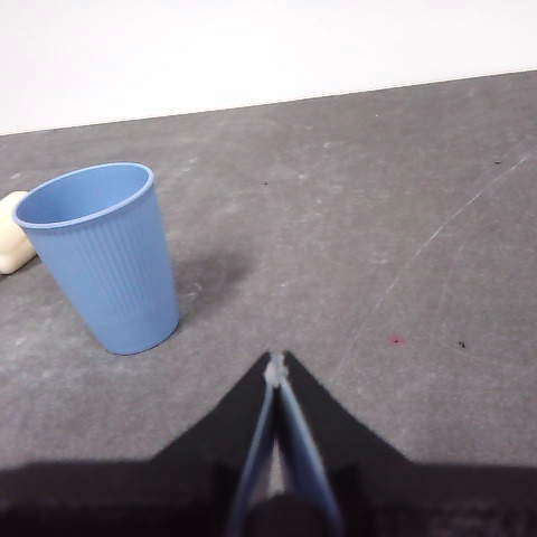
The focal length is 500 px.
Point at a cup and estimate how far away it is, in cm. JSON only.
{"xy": [106, 263], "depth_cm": 29.2}
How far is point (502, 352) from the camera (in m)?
0.279
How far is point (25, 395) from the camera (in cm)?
32.0
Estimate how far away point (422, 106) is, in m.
0.624
